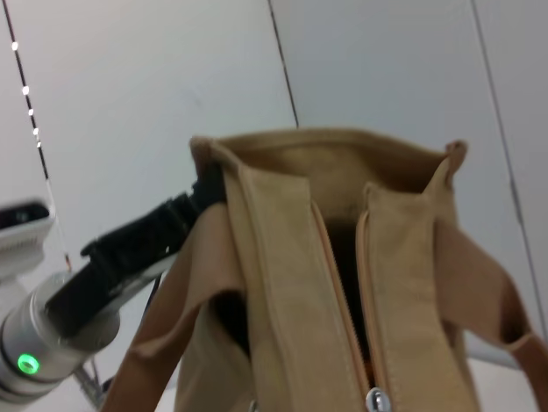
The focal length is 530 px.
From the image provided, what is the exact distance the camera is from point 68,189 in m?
0.759

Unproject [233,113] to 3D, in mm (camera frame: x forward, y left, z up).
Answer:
(869, 66, 150)

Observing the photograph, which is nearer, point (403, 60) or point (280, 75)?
point (403, 60)

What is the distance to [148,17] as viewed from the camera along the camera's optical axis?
2.693 ft

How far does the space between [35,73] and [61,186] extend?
16.0 cm

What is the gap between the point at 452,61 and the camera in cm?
60.8

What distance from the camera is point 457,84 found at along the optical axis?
60.9cm

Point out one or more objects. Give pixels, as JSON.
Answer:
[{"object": "top zipper", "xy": [346, 296]}]

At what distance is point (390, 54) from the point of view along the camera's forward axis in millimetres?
695

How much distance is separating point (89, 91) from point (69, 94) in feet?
0.091

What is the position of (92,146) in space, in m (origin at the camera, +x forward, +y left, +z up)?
(0.775, 0.261, 0.086)

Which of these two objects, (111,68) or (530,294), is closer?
(530,294)

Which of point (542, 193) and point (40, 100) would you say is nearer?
point (542, 193)

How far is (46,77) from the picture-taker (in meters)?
0.755

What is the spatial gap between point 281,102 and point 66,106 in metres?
0.339

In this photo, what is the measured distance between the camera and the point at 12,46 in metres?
0.738

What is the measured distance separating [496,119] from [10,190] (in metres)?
0.617

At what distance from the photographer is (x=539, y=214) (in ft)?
1.788
